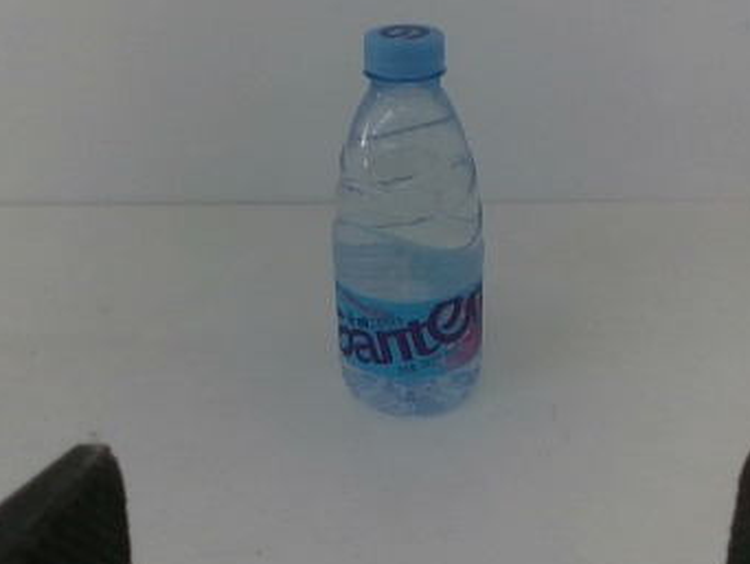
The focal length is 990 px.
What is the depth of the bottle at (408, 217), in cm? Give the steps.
Real size ~ 16.6 cm
Opposite edges: (408, 25), (408, 413)
Size in the image = 413 - 25 = 388 px
Depth = focal length * real size / size in the image = 990 * 16.6 / 388 = 42.4 cm
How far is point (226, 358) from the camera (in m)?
0.489
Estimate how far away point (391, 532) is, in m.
0.378
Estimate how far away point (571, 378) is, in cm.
47.1
